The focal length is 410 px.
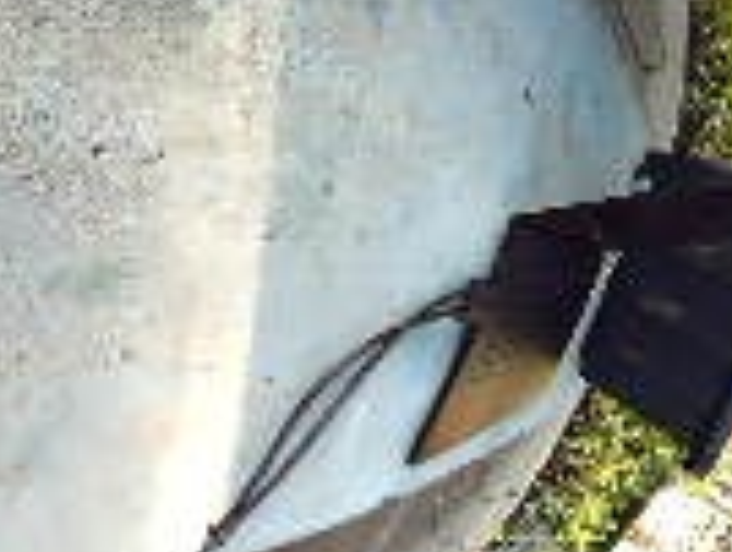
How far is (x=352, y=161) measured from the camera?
0.204 metres

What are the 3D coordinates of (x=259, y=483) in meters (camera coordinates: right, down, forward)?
(-0.060, 0.129, 0.230)

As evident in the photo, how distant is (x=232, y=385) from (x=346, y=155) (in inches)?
5.13

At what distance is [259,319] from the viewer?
0.196 meters

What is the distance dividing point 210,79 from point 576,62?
389mm

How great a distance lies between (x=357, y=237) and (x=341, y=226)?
0.048ft

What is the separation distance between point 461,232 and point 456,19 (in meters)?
0.140

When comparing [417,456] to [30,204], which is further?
[417,456]

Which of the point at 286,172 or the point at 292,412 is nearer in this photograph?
the point at 286,172

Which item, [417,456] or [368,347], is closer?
[368,347]

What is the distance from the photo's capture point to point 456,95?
0.814 ft

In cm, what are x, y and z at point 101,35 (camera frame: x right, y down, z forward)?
(-8.3, -8.3, 10.5)

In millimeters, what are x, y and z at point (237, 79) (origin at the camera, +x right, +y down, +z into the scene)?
(-47, -79, 147)

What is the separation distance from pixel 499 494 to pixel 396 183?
3.326m

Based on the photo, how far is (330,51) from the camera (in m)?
0.174

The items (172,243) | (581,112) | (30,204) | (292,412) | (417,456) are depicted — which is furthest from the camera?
(581,112)

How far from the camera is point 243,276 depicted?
0.591 ft

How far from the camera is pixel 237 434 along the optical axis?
0.216 m

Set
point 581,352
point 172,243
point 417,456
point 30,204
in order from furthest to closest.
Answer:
point 581,352, point 417,456, point 172,243, point 30,204

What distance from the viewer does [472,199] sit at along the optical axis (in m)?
0.295

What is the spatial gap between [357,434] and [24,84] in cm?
30.3

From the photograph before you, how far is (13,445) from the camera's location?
0.409ft

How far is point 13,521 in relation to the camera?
13.3cm
